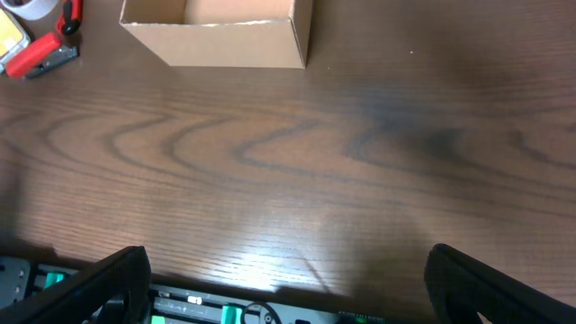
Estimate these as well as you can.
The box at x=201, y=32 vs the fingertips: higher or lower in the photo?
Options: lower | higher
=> higher
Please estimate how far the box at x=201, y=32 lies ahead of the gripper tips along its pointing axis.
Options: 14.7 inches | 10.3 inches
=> 10.3 inches
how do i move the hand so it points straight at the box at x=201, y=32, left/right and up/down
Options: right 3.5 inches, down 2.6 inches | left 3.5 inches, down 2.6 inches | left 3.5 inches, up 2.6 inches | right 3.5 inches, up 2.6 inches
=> left 3.5 inches, up 2.6 inches
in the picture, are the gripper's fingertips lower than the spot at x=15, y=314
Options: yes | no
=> no
